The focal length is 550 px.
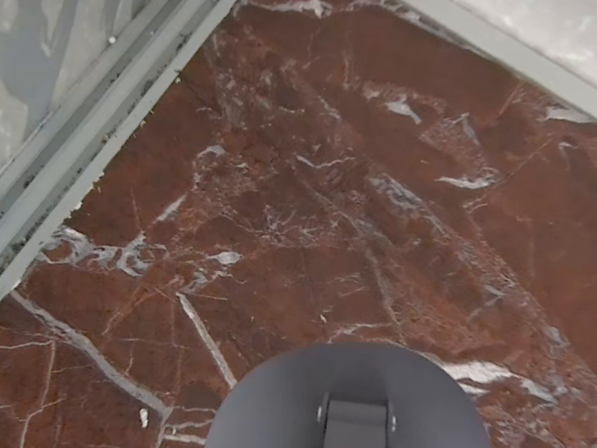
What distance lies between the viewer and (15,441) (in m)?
0.28

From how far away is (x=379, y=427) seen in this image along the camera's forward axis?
140mm

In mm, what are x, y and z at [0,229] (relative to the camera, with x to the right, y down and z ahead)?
(-179, 4, 346)

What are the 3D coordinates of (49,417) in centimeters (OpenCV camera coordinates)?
(-12.6, 9.3, 28.4)

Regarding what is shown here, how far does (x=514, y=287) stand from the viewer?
1.031ft

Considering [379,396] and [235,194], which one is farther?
[235,194]

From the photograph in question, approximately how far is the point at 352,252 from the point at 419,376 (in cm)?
16.6

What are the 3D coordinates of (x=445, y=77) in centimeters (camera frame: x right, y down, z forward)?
(9.6, -8.8, 35.8)

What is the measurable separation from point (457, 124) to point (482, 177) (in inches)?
1.42

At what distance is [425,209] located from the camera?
1.076 feet

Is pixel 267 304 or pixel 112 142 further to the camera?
pixel 112 142

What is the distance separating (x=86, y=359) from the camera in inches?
11.57

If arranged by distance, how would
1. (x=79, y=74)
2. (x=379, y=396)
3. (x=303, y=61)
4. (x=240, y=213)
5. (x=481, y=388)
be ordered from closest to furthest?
(x=379, y=396) < (x=481, y=388) < (x=240, y=213) < (x=303, y=61) < (x=79, y=74)

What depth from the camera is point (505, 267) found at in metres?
0.32

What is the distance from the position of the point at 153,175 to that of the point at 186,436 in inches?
5.48

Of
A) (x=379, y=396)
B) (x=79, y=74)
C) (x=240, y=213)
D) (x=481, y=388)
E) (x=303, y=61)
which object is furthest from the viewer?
(x=79, y=74)

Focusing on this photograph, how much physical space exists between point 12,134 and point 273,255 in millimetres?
195

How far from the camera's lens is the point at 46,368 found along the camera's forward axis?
29.2 cm

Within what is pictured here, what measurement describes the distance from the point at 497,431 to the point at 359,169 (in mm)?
160

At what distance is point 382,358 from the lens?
15.5cm

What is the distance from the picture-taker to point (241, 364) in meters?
0.30

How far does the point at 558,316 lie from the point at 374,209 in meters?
0.12

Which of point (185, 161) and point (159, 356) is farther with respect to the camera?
point (185, 161)
